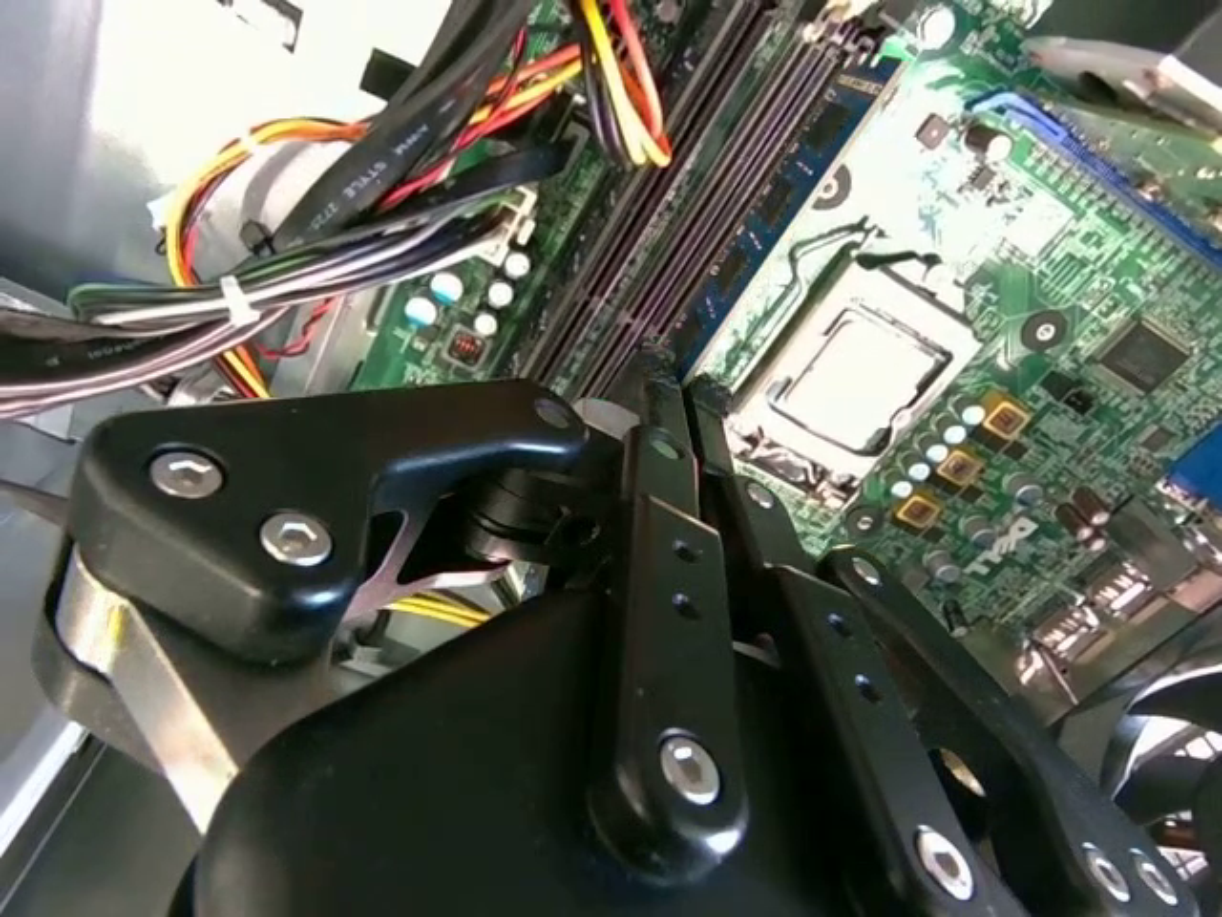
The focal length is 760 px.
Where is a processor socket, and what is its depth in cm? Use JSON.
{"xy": [867, 354], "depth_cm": 19.9}
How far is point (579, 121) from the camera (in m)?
0.157
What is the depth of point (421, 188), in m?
0.132
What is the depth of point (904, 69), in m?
0.150
